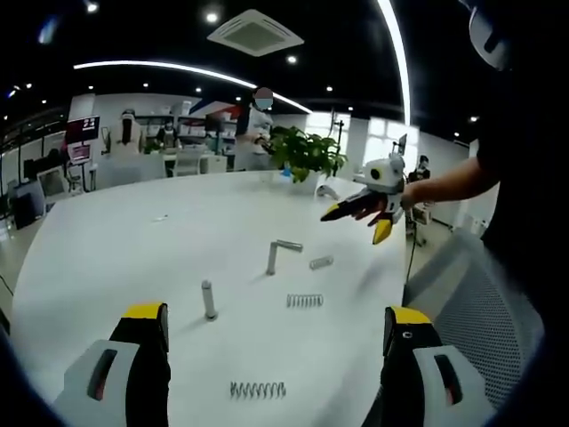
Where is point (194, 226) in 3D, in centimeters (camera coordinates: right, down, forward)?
(-21.7, 1.4, 43.6)

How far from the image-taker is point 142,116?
3.209m

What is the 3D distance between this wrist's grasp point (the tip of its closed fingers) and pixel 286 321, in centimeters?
12.5

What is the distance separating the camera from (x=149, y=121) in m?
3.403

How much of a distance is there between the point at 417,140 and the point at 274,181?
4.653 meters

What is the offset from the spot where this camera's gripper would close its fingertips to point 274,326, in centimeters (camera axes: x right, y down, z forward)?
(-1.2, 7.2, 9.3)

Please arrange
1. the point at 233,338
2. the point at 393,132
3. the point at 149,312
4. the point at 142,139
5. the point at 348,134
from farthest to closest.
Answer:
1. the point at 348,134
2. the point at 393,132
3. the point at 142,139
4. the point at 233,338
5. the point at 149,312

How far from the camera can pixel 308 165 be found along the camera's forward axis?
849 millimetres

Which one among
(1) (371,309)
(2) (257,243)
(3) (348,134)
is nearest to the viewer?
(1) (371,309)

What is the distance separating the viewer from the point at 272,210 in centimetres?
63.0

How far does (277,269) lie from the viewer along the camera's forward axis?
32.4 cm

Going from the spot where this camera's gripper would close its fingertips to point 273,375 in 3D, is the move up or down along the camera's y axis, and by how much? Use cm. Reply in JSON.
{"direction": "down", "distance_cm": 9.8}

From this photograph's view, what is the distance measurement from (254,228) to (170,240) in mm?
211

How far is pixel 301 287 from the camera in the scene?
0.939 feet

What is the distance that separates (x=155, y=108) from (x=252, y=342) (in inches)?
213.37

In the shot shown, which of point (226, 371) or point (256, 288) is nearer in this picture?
point (226, 371)

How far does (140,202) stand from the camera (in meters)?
0.539

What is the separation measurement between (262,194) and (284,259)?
1.651ft

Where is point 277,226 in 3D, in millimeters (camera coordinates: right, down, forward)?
(-9, 15, 508)

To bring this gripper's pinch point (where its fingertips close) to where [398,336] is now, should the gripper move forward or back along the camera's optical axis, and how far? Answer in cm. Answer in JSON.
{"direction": "back", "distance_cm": 5.0}

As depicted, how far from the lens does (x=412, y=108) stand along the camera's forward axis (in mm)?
2973

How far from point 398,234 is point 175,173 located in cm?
302.7

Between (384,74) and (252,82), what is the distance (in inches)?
127.27

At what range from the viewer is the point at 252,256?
353 mm

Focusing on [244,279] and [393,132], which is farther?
[393,132]

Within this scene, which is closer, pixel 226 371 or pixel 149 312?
pixel 149 312

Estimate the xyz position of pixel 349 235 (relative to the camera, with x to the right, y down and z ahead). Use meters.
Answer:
(0.197, 0.041, 0.512)
